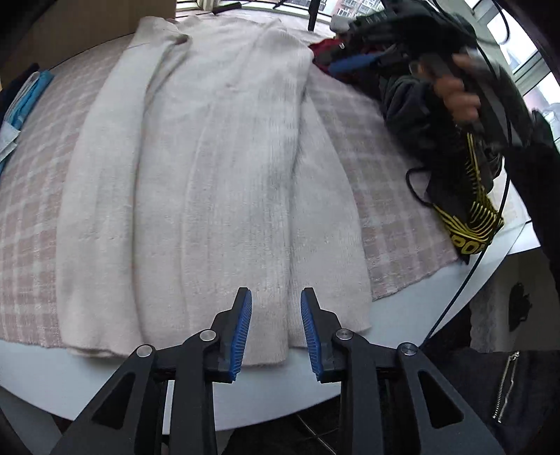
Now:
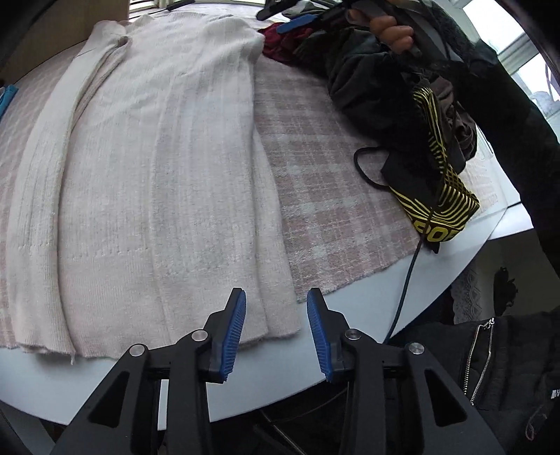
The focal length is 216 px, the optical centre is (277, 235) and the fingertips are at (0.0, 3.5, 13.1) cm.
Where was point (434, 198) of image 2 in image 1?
[467, 215]
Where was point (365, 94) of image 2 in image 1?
[416, 119]
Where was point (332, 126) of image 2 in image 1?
[386, 146]
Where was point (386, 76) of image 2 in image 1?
[434, 104]
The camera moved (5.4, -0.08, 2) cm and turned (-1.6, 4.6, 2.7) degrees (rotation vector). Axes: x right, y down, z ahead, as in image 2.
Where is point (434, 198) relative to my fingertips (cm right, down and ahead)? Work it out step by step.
In image 1: (467, 215)
Lens distortion: too large to triangulate
Depth ≈ 21.2 cm
Right of the camera ≈ 19.3 cm
Down from the camera ≈ -4.5 cm
From the fingertips = (right, down, depth) − fingertips = (19.3, -4.5, 21.2) − (0.0, 3.5, 13.1) = (19.3, -8.0, 8.1) cm
Between the fingers? no
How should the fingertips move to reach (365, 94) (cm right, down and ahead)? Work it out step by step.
In image 1: (416, 119)
Lens distortion: too large to triangulate
Depth ≈ 19.5 cm
Right of the camera ≈ 10.1 cm
Down from the camera ≈ -16.4 cm
From the fingertips = (right, down, depth) − fingertips = (10.1, -16.4, 19.5) − (0.0, 3.5, 13.1) = (10.1, -19.9, 6.4) cm
Between the fingers? no
